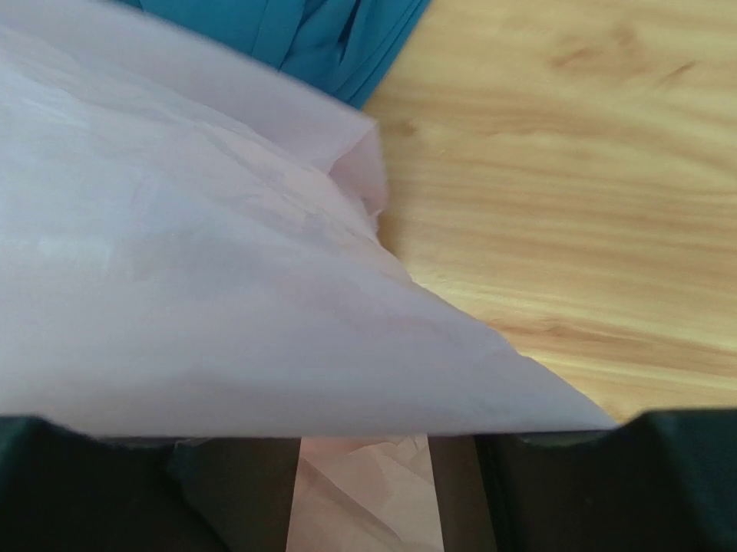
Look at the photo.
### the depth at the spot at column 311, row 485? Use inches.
13.1 inches

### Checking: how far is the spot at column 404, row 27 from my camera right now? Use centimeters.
28.2 centimeters

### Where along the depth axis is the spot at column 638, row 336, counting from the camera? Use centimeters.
32.1 centimeters

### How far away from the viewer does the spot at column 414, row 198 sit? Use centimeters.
30.5 centimeters

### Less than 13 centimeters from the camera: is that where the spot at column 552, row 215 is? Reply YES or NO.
NO

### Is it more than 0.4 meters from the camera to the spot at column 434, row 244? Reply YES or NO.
NO

